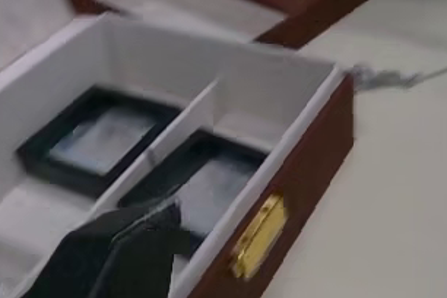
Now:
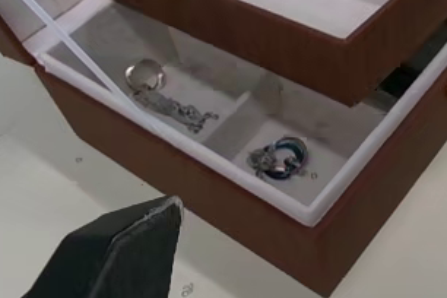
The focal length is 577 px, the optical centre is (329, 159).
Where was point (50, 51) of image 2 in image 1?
out of view
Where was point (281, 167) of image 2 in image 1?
out of view
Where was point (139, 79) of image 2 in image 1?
out of view
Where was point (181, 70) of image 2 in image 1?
out of view
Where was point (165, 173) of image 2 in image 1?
out of view
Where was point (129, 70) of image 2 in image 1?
out of view
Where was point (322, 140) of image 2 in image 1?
out of view
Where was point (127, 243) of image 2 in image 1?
on the gripper
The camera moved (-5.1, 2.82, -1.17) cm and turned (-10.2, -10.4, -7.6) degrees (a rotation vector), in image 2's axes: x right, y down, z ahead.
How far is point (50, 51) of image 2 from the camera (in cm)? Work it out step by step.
In image 1: out of view, so can't triangulate
Estimated depth ≈ 26.8 cm
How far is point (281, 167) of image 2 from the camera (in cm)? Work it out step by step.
In image 1: out of view, so can't triangulate
Estimated depth ≈ 27.9 cm
